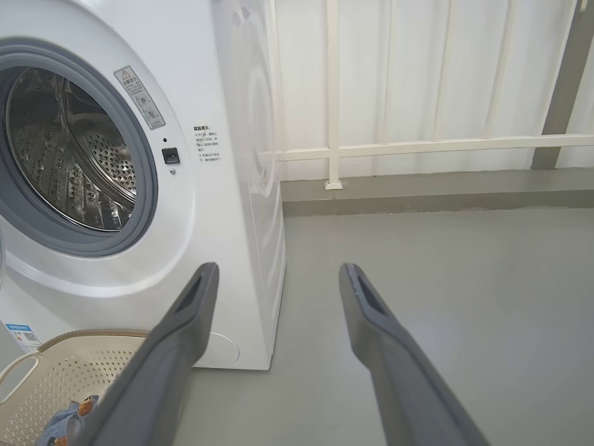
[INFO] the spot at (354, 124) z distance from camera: 1161 mm
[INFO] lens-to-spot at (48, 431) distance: 435 mm
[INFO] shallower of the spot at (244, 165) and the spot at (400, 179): The spot at (244, 165)
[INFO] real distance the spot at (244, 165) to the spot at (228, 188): 44 mm
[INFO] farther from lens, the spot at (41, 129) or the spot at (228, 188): The spot at (41, 129)
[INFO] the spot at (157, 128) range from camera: 385 mm
